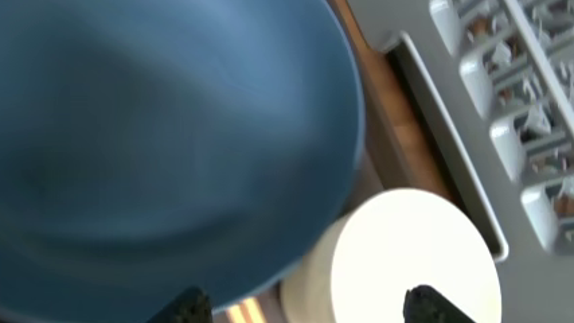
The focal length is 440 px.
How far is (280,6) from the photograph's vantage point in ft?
0.751

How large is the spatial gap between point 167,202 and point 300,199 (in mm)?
65

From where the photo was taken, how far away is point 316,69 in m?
0.228

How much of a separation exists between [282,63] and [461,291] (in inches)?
5.68

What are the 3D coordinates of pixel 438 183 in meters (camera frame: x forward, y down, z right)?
(0.285, 0.015, 0.101)

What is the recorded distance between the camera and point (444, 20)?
0.800ft

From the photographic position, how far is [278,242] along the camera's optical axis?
191 millimetres

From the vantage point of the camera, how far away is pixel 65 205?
0.198 metres

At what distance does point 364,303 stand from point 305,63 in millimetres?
130

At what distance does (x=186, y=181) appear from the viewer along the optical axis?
0.222m

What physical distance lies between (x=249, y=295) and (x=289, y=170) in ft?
0.255

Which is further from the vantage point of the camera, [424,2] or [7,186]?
[424,2]

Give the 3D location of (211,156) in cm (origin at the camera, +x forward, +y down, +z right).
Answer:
(22.8, -0.3, -3.9)

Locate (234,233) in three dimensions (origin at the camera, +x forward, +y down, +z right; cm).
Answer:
(21.1, 3.4, -2.5)

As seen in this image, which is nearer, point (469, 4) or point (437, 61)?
point (469, 4)

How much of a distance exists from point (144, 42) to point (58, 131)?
0.208ft

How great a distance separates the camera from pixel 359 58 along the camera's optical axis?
290 millimetres

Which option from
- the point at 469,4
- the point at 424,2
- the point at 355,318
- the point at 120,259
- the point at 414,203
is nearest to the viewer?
the point at 355,318

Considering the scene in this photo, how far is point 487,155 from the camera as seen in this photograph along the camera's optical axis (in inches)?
9.51

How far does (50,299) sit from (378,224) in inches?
4.73

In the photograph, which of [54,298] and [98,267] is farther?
[98,267]

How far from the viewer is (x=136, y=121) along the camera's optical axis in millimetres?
221

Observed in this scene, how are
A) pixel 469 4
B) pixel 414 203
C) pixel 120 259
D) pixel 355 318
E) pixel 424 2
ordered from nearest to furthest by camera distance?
pixel 355 318 → pixel 414 203 → pixel 120 259 → pixel 469 4 → pixel 424 2
